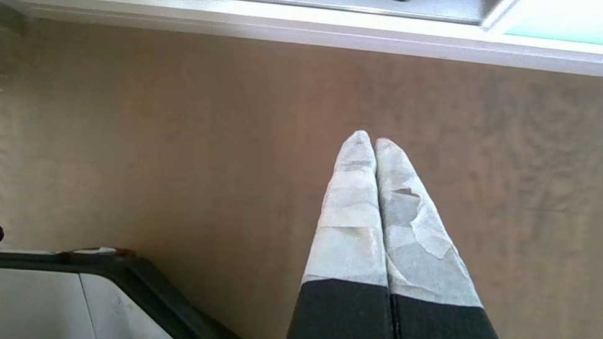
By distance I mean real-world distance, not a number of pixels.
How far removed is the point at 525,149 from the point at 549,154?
0.04 meters

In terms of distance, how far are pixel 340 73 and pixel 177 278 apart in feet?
1.31

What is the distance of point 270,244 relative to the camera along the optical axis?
0.61 metres

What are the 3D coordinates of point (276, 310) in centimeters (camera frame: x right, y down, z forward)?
(-3.6, 21.3, 60.5)

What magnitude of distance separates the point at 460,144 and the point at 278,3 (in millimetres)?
334

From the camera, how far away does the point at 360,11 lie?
1.762 ft

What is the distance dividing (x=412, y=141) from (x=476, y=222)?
15.6 centimetres

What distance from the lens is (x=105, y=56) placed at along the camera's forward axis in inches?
25.19

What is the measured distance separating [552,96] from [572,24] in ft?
0.52

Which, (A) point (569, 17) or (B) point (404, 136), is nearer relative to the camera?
(A) point (569, 17)

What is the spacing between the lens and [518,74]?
1.905 feet

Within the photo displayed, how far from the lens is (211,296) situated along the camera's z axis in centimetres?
61.4

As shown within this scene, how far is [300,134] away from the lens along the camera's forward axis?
1.999 feet

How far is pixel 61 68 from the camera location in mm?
646

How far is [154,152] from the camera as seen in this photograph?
0.63m

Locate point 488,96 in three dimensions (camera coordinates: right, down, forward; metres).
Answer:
(0.285, -0.111, 0.584)

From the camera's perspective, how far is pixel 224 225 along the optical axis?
61.6cm

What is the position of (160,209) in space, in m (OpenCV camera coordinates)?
(-0.214, 0.060, 0.625)

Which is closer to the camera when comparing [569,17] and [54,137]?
[569,17]

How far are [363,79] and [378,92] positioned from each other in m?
0.03
